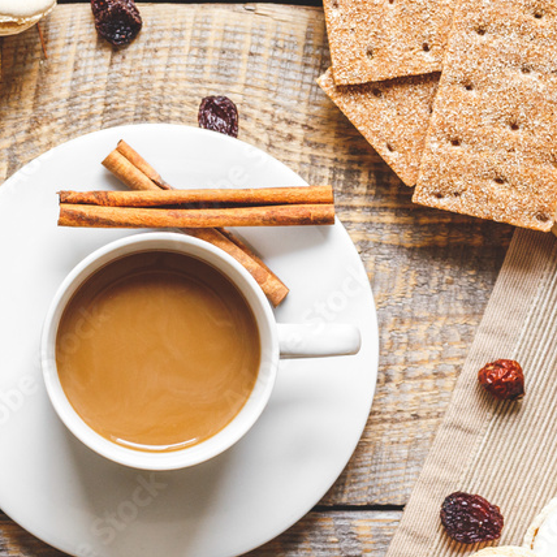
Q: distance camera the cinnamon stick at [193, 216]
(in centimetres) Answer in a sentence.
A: The distance from the camera to the cinnamon stick at [193, 216] is 34.1 cm.
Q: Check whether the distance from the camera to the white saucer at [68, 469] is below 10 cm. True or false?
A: False.
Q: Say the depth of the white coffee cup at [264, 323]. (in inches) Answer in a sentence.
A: The white coffee cup at [264, 323] sits 12.5 in from the camera.
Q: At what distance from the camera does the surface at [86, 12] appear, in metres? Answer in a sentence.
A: In this image, the depth of the surface at [86, 12] is roughly 0.368 m.
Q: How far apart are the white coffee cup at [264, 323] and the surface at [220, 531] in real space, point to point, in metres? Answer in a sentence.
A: Between the white coffee cup at [264, 323] and the surface at [220, 531], the distance is 0.069 m.
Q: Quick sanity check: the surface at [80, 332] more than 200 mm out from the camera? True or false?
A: True.
